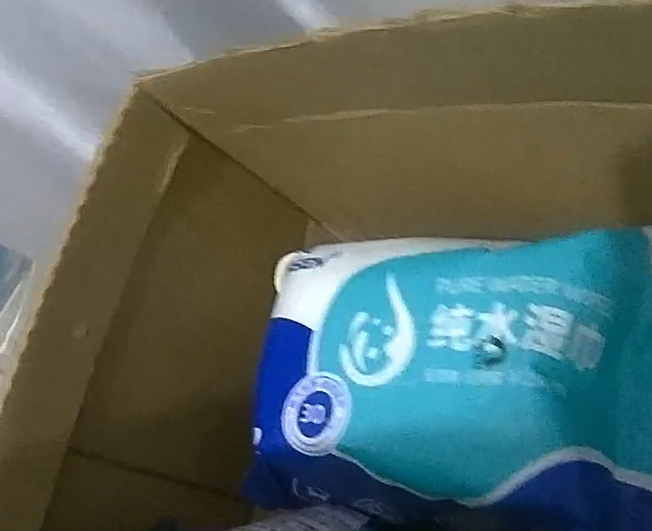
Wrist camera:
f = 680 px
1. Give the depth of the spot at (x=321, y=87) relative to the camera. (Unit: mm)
158 millimetres
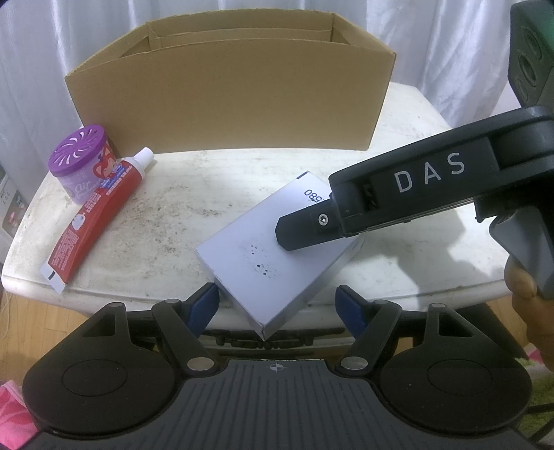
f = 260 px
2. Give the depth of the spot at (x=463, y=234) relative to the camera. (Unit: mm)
195 millimetres
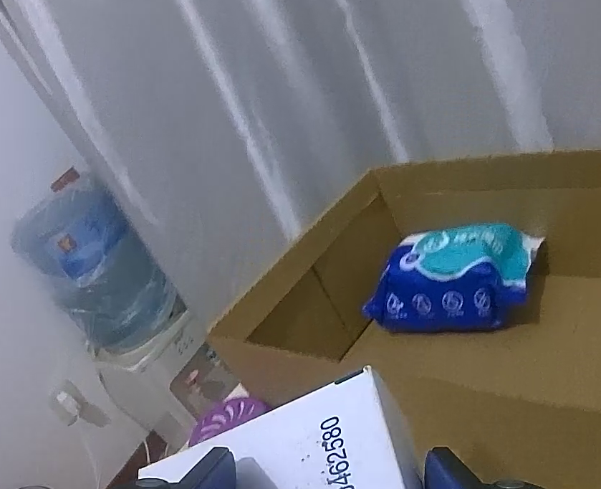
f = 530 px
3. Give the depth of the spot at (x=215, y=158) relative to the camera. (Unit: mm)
725 millimetres
